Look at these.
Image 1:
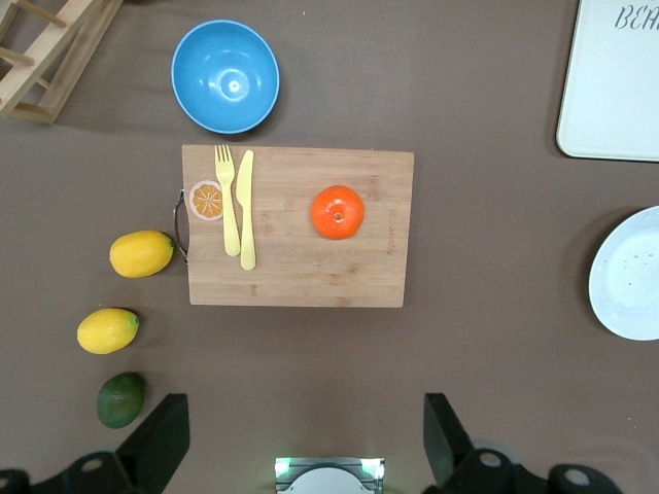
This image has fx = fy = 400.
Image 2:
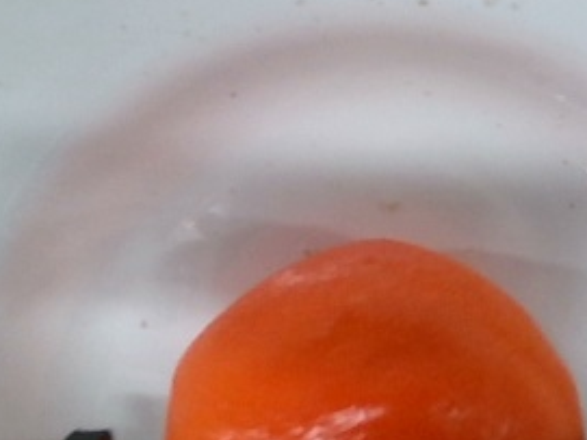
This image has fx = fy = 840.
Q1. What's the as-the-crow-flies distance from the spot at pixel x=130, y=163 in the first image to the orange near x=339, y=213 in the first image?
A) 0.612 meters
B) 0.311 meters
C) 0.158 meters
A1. B) 0.311 meters

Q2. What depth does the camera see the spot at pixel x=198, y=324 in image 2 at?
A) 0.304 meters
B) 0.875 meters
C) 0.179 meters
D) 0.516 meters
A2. C) 0.179 meters

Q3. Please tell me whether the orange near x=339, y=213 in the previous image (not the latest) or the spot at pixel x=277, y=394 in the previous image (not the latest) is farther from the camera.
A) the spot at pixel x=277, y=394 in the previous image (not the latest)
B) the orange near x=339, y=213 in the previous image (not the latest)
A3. A) the spot at pixel x=277, y=394 in the previous image (not the latest)

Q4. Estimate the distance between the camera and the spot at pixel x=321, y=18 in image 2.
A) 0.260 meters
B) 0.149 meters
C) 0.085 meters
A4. B) 0.149 meters

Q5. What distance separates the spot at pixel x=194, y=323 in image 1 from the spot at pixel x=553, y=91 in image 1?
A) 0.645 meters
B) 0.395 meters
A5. A) 0.645 meters

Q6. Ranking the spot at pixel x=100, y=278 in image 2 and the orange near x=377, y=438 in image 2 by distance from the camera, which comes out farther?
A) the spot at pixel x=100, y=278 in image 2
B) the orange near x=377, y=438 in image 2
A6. A) the spot at pixel x=100, y=278 in image 2

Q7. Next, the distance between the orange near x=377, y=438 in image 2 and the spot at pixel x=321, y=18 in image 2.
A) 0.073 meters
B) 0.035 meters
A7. A) 0.073 meters

